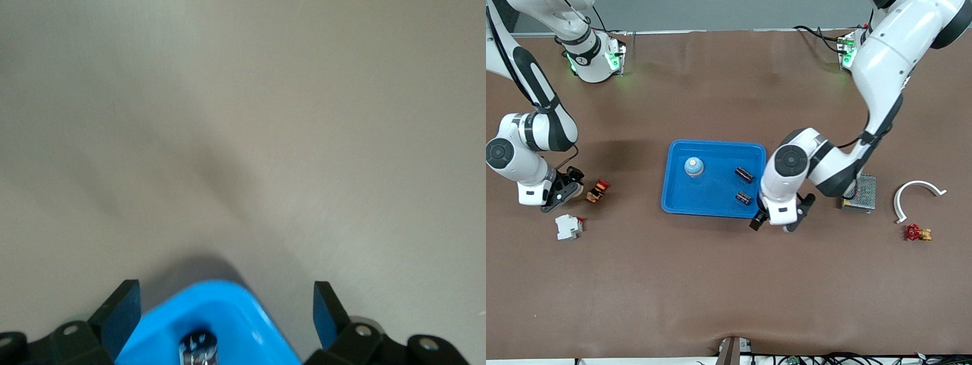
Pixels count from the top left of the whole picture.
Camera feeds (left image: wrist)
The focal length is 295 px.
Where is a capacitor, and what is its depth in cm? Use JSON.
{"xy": [196, 348], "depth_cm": 21.7}
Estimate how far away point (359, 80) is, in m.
0.22
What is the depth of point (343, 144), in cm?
23.0
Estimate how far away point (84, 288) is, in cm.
23.1
